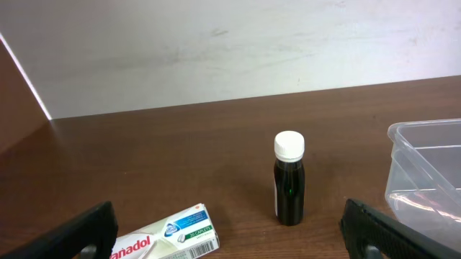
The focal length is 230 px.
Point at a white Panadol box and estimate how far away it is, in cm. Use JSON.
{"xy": [169, 236], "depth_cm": 25.2}
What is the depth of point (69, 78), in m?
0.61
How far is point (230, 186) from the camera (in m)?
0.35
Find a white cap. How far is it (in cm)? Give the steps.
Location: (289, 146)
Edge pixels: (289, 131), (289, 162)
Size in the image = 162 - 131 = 31 px
Physical size ≈ 3.3 cm
Depth = focal length * physical size / size in the image = 230 * 3.3 / 31 = 24.5 cm
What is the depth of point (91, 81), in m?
0.61
